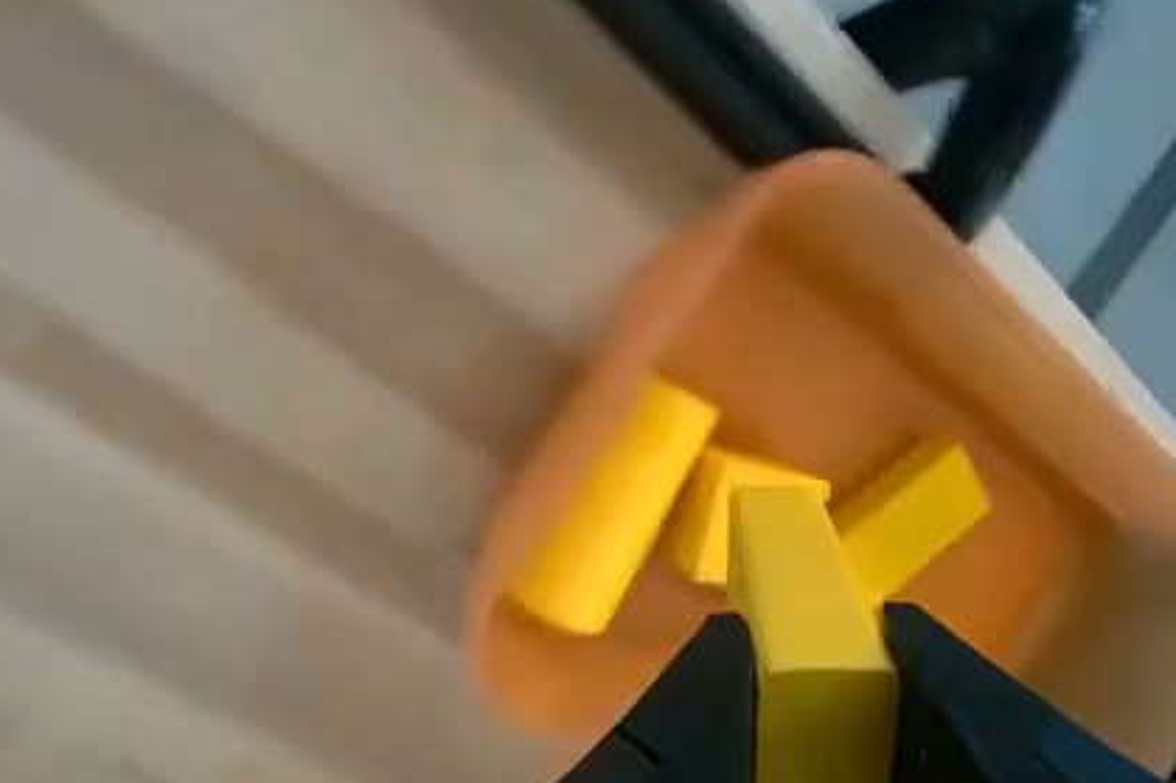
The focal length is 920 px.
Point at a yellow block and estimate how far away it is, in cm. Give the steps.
Location: (826, 719)
Edge pixels: (760, 697), (897, 687)
Size in the image = sqrt((897 - 760)^2 + (697 - 687)^2) = 137 px
True size: about 1.3 cm
Depth = focal length * true size / size in the image = 920 * 1.3 / 137 = 8.7 cm
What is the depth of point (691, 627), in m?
0.258
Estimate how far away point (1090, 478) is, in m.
0.275
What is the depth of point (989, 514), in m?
0.288
